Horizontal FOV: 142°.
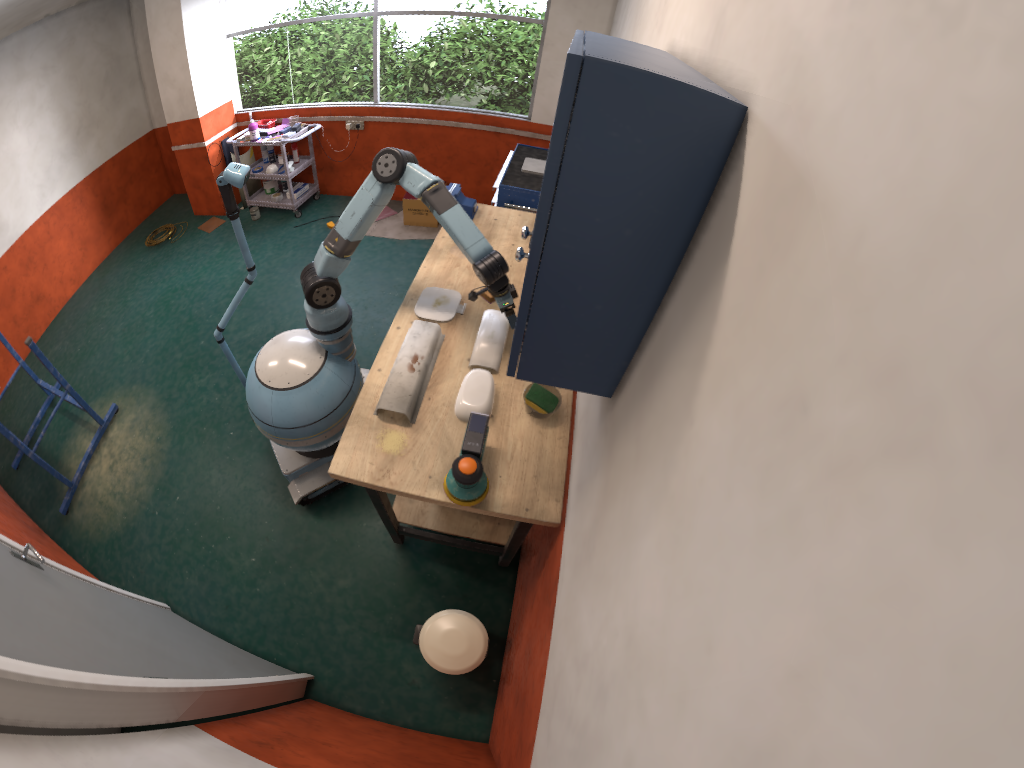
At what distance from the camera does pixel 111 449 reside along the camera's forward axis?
172.1 cm

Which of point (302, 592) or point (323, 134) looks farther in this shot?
point (323, 134)

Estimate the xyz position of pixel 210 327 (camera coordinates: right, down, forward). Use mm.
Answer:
(-2158, -404, 2387)

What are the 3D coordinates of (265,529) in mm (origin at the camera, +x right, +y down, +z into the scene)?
(-1220, 720, 1704)

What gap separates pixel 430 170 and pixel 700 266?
3405 millimetres

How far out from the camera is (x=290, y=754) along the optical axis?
636 millimetres

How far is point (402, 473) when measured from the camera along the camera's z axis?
1072mm

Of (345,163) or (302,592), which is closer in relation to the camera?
(302,592)

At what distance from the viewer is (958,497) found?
0.337 ft

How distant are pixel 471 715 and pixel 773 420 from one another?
5.880ft

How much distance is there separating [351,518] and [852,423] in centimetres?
200.6

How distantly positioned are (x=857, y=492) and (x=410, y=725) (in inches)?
74.26

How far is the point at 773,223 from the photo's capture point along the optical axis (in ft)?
1.014

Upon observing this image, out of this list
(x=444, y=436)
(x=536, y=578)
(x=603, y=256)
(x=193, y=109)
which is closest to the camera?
(x=603, y=256)

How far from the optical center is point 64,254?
7.090 feet

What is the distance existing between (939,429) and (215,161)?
455.8 cm

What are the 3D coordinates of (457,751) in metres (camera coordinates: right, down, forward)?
(-0.202, 1.364, 1.093)

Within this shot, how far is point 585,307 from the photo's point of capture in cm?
65.1

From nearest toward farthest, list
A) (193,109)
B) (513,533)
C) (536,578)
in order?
(536,578)
(513,533)
(193,109)

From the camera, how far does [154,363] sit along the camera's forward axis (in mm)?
2140

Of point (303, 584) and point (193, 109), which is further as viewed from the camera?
point (193, 109)

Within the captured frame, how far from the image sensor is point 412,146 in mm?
3072

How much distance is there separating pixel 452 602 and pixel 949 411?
188.1 centimetres
